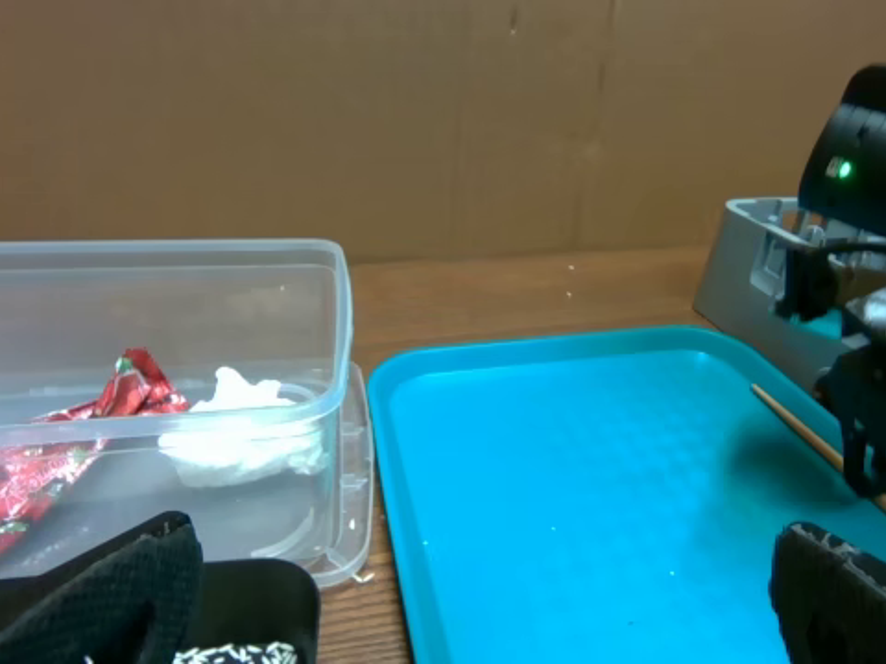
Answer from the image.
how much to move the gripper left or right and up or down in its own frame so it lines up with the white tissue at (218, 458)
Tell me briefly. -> You'd move 106 millimetres to the left and 75 millimetres down.
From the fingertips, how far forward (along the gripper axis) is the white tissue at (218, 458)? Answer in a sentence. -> The remaining forward travel before the fingers are even with the white tissue at (218, 458) is 119 millimetres.
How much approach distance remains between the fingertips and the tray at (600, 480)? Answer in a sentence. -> In the pointing direction, the distance still to close between the jaws and the tray at (600, 480) is 212 millimetres.
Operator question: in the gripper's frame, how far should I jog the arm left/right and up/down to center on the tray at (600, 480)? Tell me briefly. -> Move 67 millimetres to the right and 164 millimetres down.
